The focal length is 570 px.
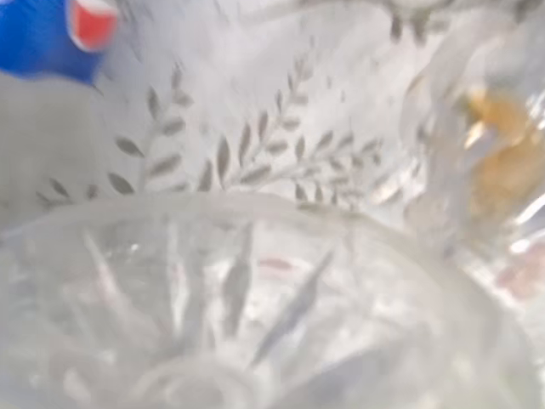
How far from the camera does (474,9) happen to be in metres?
0.144

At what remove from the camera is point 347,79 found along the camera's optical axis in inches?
5.74

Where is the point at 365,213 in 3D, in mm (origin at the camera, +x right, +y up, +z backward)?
(23, -2, -151)

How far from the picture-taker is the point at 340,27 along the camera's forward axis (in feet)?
0.471

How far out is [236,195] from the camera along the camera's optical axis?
0.489ft

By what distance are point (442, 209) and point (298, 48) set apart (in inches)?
2.06

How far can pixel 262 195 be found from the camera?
150 millimetres

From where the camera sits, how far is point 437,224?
0.152 metres

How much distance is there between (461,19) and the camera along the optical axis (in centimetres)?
14.4

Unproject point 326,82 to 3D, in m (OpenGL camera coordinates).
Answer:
(0.013, 0.028, -0.146)

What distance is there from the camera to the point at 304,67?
145mm

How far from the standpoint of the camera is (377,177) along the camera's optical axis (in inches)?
5.91

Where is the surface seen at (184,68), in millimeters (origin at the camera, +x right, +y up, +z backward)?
(-23, 32, -144)
